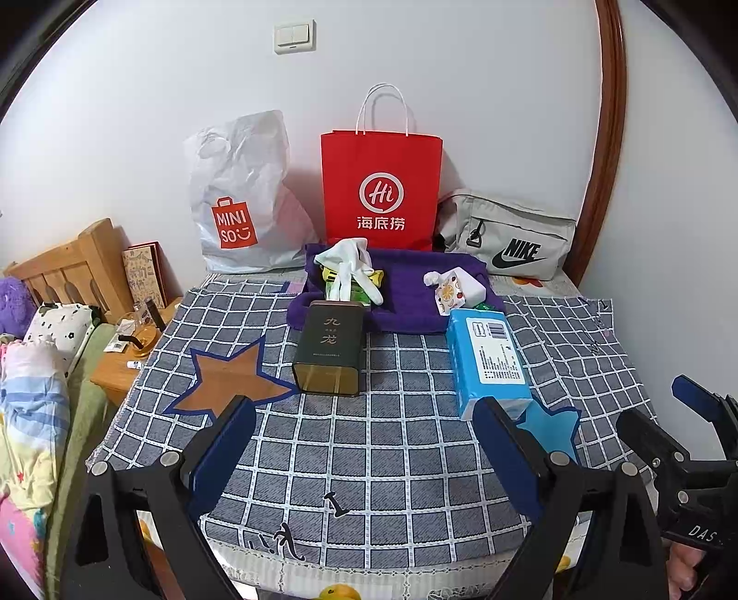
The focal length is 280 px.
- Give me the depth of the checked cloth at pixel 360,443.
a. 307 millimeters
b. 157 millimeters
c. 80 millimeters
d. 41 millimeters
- a
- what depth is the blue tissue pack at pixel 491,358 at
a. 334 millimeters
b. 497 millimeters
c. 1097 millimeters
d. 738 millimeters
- a
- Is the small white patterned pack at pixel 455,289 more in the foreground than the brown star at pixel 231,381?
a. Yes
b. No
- b
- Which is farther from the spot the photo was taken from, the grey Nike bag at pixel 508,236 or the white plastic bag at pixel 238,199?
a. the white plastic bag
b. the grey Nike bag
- b
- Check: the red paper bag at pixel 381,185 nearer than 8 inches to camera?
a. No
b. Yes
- a
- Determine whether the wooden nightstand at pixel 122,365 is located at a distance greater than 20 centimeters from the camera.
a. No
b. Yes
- b
